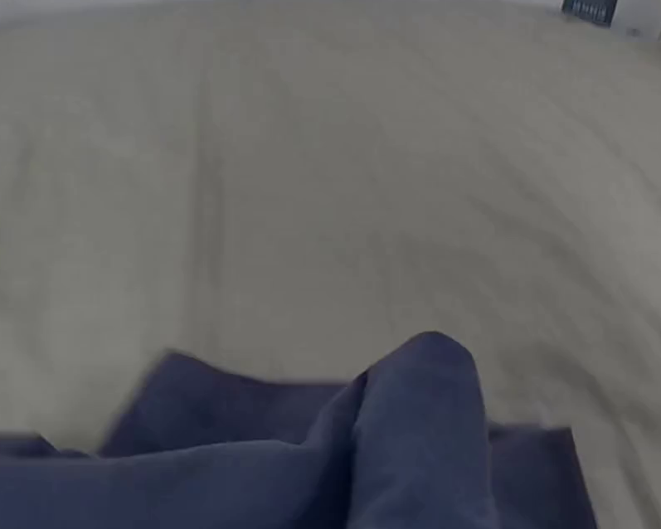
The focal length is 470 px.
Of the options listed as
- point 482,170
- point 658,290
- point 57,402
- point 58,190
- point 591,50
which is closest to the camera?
point 57,402

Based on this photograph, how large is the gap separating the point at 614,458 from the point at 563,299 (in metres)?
0.092

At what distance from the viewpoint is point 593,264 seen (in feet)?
0.827

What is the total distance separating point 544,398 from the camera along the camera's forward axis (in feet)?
0.597

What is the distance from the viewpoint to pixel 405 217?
0.264 meters

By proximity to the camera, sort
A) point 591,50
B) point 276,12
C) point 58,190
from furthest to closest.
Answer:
point 591,50, point 276,12, point 58,190

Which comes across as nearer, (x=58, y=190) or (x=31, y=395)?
(x=31, y=395)

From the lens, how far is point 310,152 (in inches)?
12.12

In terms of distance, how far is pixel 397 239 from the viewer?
0.818 ft

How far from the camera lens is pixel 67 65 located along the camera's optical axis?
1.445ft

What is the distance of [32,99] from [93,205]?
221 mm

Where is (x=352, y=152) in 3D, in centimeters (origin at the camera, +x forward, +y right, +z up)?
(31.0, 1.3, 7.4)

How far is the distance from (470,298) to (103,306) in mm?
175

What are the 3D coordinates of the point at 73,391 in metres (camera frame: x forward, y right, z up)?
(0.173, -0.107, -0.047)

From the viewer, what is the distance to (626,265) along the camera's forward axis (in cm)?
25.5

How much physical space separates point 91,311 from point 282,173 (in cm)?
13.8

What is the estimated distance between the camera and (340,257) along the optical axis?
23.6cm

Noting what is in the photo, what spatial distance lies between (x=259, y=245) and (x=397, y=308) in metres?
0.078

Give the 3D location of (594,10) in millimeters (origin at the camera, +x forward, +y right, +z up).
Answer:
(1086, 693, 762)

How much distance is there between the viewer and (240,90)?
0.376 meters

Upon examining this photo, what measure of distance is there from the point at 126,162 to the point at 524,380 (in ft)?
0.880

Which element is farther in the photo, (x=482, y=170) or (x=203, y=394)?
(x=482, y=170)
